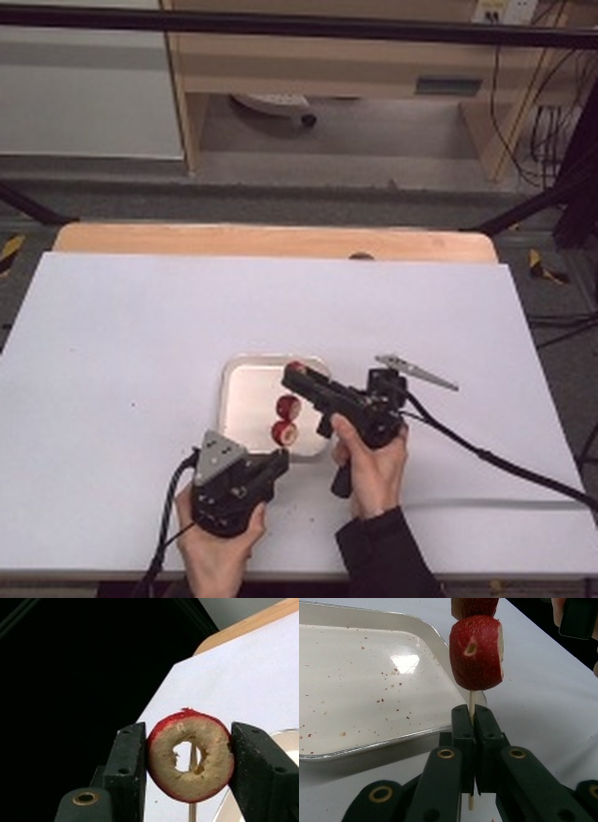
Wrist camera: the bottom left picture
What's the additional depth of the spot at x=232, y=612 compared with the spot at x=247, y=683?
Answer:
1189mm
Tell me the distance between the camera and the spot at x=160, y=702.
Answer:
549mm
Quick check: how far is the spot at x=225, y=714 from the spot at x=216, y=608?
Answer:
1347mm
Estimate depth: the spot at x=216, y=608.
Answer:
1572mm
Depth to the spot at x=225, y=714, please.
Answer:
354mm
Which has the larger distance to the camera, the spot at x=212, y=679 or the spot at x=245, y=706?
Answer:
the spot at x=212, y=679
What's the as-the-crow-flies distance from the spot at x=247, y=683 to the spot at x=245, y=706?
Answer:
45mm
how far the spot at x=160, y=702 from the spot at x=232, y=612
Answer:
1179mm
